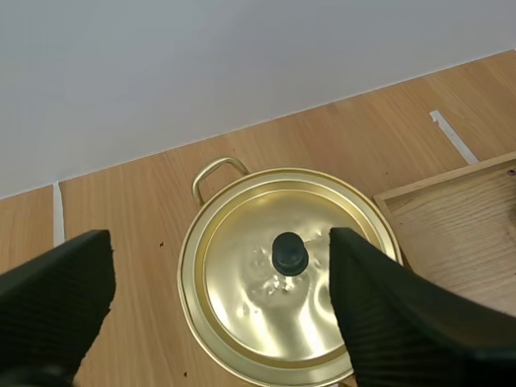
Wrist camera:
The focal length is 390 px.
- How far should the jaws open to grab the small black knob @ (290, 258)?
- about 2.5 cm
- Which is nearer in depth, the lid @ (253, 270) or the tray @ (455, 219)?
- the lid
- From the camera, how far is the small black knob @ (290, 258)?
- about 26.7 cm
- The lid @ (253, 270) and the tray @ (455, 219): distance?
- about 21.0 cm
